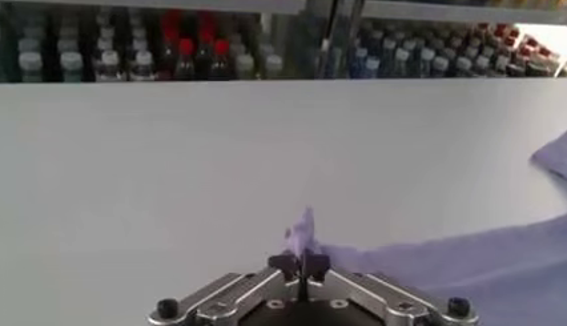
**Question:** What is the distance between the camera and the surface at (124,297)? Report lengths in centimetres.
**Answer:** 21.5

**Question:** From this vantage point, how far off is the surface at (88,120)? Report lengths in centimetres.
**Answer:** 32.2

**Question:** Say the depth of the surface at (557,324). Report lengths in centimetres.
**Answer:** 25.0

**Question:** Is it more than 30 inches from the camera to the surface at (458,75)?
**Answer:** yes

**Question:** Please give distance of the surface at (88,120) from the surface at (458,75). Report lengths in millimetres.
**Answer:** 1117

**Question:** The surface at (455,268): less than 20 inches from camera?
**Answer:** yes

